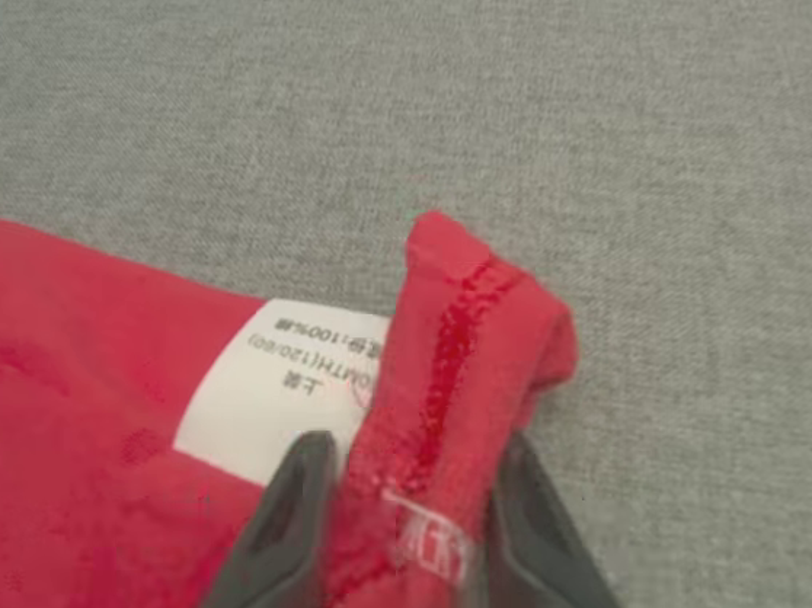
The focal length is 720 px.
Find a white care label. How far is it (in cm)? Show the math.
Position in the image: (288, 386)
Endpoints: (247, 478), (321, 306)
Span in the image = √((321 − 247)² + (478 − 306)²) = 187 px
Real span ≈ 2.8 cm
Depth = focal length × real span / span in the image = 720 × 2.8 / 187 = 10.8 cm
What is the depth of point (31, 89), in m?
0.17
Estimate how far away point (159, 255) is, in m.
0.14
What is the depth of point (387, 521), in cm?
8.7
